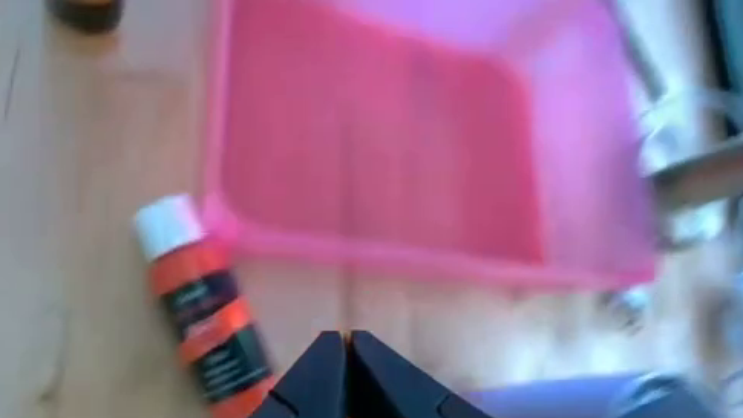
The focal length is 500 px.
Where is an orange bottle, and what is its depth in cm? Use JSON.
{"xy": [190, 276], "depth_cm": 20.7}
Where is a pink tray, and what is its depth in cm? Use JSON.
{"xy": [422, 150], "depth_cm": 31.2}
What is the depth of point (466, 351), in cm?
29.4
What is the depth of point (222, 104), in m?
0.261
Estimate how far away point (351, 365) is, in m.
0.089
